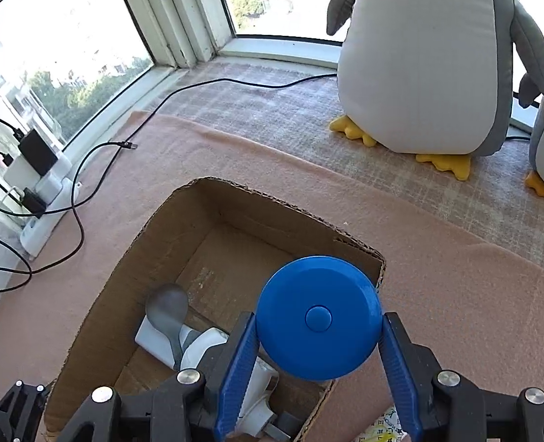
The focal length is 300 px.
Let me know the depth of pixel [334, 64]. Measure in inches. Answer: 15 in
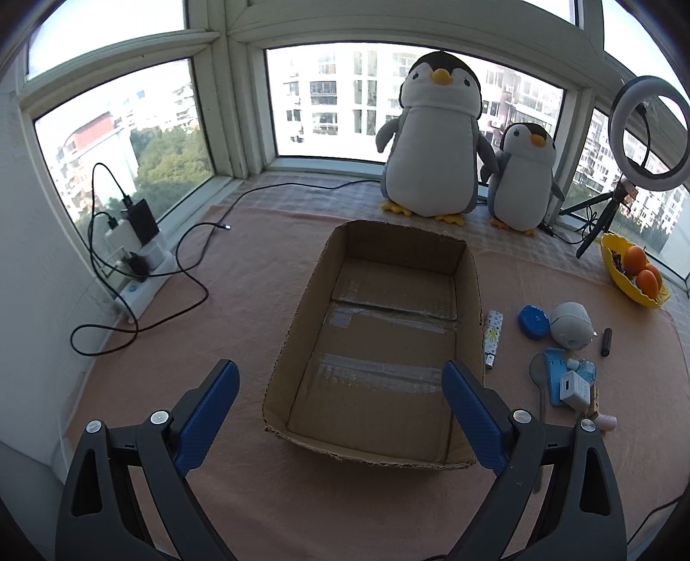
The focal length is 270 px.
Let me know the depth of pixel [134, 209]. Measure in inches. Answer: 12 in
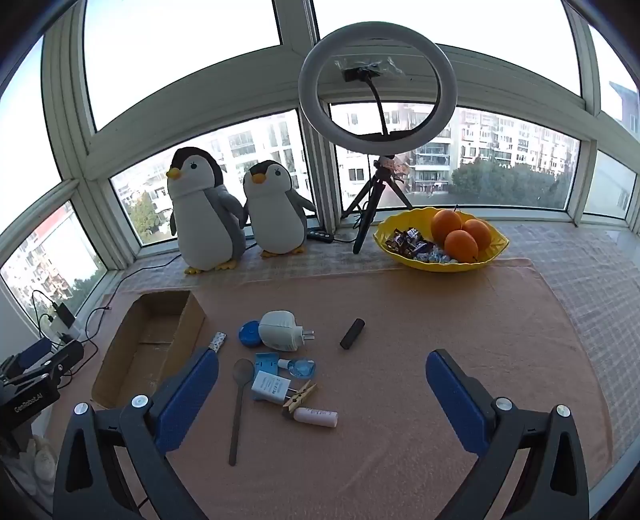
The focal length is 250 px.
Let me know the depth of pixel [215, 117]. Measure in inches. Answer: 16 in
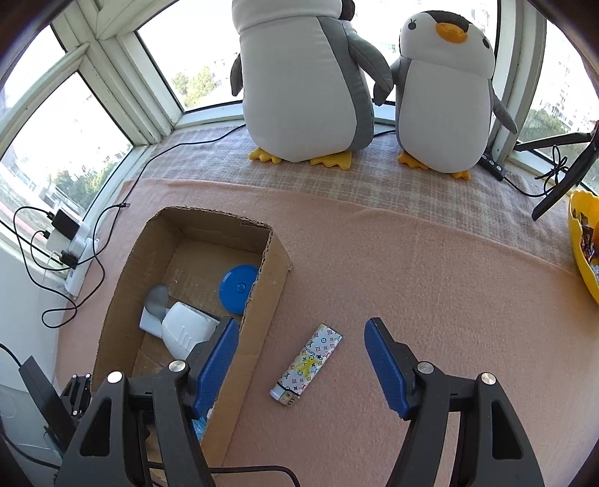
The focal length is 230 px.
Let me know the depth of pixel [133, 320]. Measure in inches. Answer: 9 in
